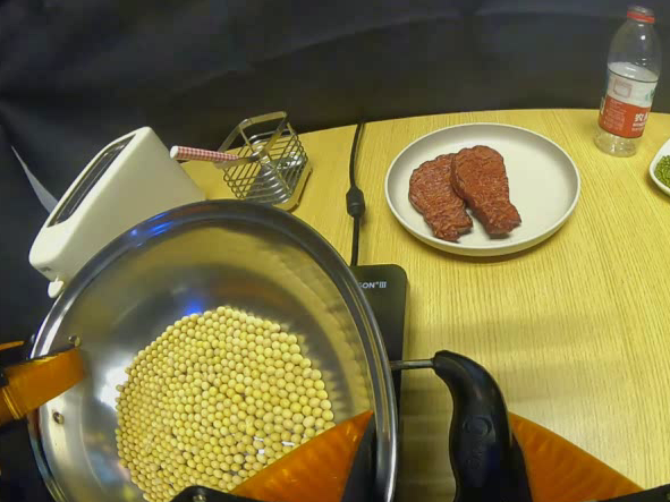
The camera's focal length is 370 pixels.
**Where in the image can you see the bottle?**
(628, 79)

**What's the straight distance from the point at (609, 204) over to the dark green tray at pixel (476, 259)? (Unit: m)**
I can't spot any dark green tray.

